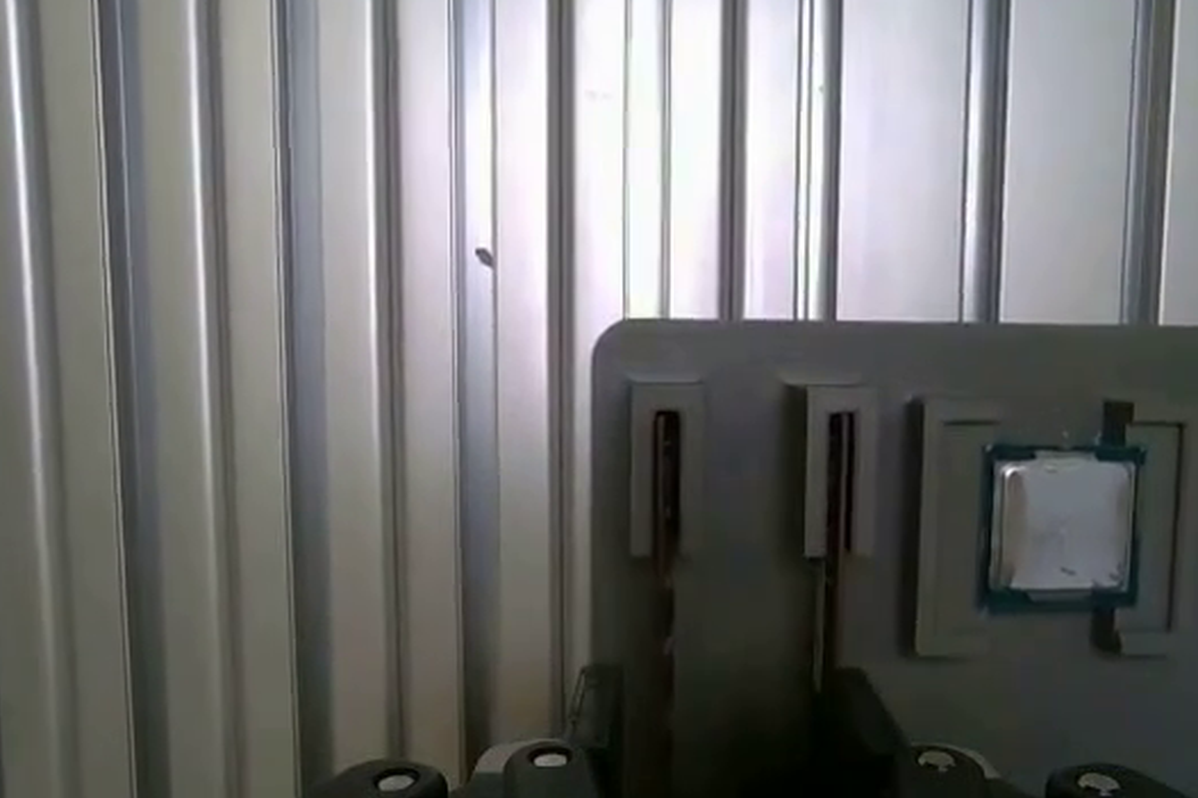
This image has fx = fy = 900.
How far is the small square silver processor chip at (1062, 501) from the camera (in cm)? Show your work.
Actual span: about 3.3 cm
Endpoints: (1059, 596), (1065, 451)
Apparent span = sqrt((1065 - 1059)^2 + (596 - 451)^2) = 145 px
Distance = focal length * actual span / apparent span = 900 * 3.3 / 145 = 20.5 cm
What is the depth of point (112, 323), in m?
0.206
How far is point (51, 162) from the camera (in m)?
0.202
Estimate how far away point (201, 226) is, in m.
0.204
